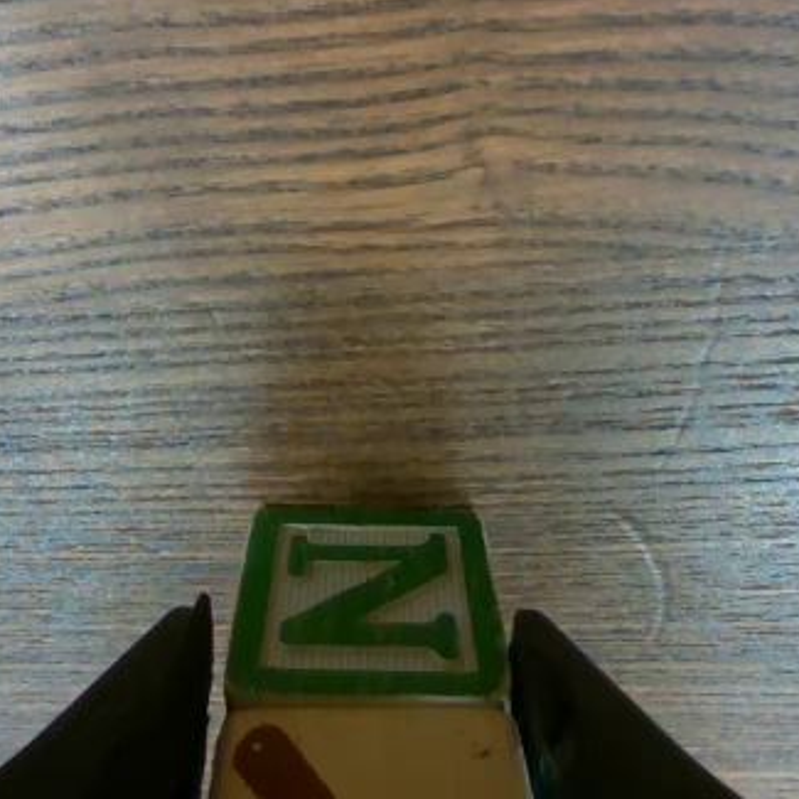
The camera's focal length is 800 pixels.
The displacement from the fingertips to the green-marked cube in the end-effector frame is 2 mm to the right, 11 mm up and 8 mm back.
